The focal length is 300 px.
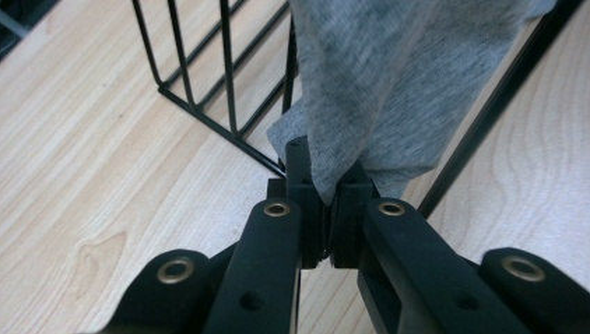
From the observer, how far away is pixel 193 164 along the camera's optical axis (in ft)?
0.537

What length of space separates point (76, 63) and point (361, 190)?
0.226m

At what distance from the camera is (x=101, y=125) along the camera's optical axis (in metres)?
0.186

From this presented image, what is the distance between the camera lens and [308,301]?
0.424 ft

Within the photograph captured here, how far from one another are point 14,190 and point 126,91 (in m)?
0.089

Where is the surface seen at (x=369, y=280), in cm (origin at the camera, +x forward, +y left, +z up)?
(7.9, -2.0, -3.0)

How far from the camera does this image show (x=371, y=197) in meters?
0.085

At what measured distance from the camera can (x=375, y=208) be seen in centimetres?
7.7

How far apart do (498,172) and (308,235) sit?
0.096 m

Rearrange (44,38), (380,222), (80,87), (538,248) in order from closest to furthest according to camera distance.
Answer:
(380,222) → (538,248) → (80,87) → (44,38)

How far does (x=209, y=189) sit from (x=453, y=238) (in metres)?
0.116

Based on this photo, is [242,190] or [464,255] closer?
[464,255]

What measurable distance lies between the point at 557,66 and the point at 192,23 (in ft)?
0.674

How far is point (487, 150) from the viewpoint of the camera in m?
0.135

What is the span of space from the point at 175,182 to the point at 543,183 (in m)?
0.172

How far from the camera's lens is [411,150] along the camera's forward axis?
9.7cm

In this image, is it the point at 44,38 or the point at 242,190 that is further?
the point at 44,38

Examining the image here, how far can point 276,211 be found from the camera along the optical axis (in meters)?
0.079

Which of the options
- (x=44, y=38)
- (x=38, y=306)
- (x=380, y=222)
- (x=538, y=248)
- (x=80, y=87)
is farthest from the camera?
(x=44, y=38)

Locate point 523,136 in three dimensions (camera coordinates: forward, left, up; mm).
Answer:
(133, -101, 14)

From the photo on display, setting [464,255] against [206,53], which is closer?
[464,255]

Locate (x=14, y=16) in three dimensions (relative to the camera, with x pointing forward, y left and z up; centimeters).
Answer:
(135.9, 125.6, 67.6)

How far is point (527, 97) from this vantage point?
139 mm
